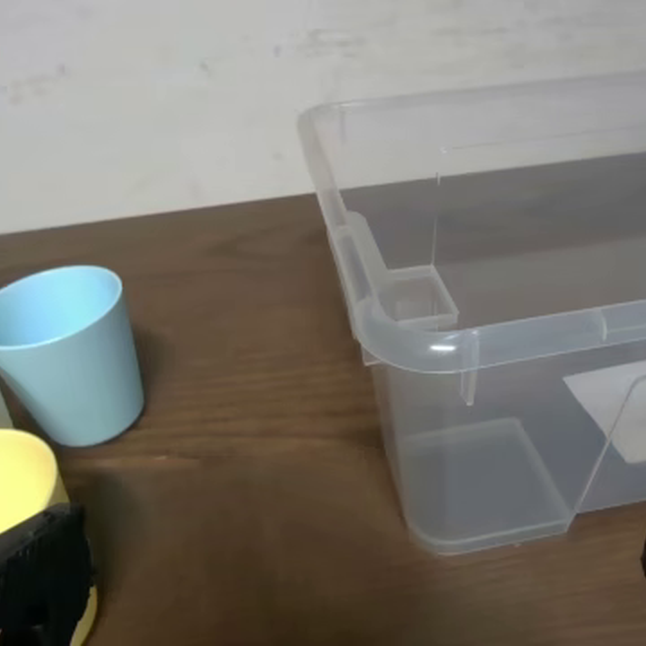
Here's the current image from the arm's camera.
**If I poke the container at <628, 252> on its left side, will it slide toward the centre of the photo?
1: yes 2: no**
2

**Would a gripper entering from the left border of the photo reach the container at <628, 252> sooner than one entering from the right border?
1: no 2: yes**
1

